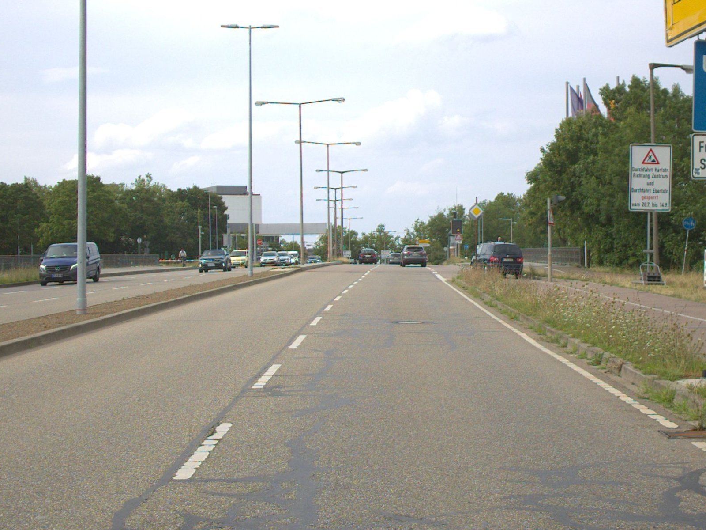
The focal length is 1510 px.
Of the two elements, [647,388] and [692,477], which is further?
[647,388]

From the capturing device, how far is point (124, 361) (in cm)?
1838

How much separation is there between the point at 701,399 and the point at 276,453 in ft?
15.2

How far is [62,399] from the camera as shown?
46.1 ft

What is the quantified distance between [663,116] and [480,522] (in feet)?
222

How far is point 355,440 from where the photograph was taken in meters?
11.3

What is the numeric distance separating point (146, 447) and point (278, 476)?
165cm

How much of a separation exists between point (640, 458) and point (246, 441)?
2.87m

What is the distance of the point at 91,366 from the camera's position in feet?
58.1

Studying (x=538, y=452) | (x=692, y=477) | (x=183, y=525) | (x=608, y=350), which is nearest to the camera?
(x=183, y=525)

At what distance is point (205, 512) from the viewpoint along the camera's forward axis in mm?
8350

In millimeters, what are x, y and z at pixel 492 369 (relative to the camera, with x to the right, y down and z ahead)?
(1616, 1207, 17510)

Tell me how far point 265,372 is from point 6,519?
29.4 feet

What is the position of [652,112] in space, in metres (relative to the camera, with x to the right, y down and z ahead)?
(14.68, -7.41, 73.93)

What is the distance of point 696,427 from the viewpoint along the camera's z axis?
40.4ft

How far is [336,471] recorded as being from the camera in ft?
33.0

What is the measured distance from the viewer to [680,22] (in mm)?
15059

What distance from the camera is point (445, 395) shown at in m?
14.6

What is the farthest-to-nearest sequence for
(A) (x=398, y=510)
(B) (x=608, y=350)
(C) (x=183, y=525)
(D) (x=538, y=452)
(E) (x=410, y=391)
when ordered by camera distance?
1. (B) (x=608, y=350)
2. (E) (x=410, y=391)
3. (D) (x=538, y=452)
4. (A) (x=398, y=510)
5. (C) (x=183, y=525)

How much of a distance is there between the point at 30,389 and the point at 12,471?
5.25 metres

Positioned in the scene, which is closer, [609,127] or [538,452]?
[538,452]

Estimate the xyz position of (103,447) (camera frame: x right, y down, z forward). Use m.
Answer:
(-1.80, 1.31, 10.92)
